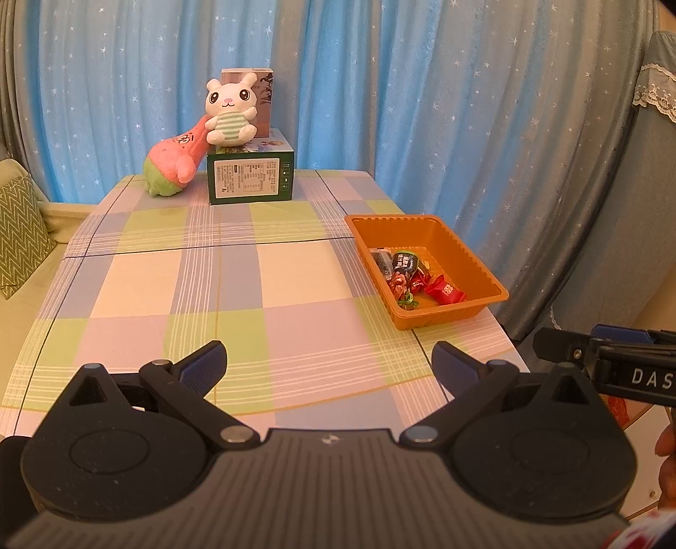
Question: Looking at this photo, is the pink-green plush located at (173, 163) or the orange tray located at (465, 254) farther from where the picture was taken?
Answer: The pink-green plush.

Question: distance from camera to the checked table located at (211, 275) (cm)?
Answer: 51.0 centimetres.

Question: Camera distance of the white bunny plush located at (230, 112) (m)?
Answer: 0.627 metres.

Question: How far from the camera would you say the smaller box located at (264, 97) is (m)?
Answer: 0.707 metres.

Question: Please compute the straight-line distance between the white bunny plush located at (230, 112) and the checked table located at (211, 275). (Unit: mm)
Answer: 381 millimetres.

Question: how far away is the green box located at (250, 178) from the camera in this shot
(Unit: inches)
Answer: 27.2 inches.

